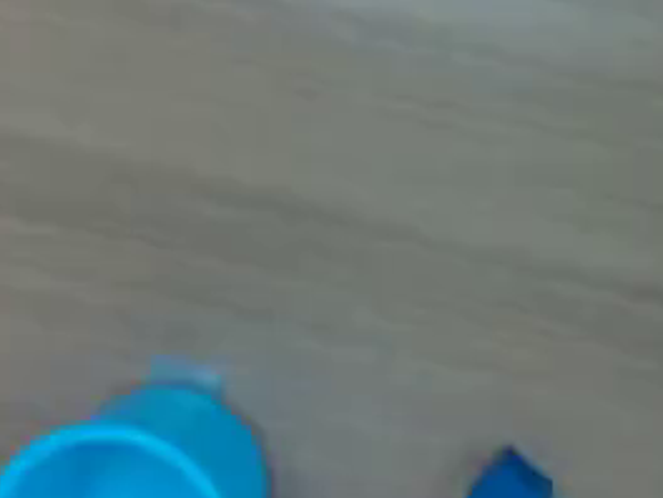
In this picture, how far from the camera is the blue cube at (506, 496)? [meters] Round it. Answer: 0.61 m.
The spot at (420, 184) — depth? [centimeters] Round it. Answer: 61 cm.
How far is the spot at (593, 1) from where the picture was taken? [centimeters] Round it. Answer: 58 cm.
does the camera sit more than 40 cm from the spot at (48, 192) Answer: Yes.
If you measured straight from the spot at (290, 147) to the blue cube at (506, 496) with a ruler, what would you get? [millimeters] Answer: 164 mm.
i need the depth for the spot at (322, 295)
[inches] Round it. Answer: 25 in.
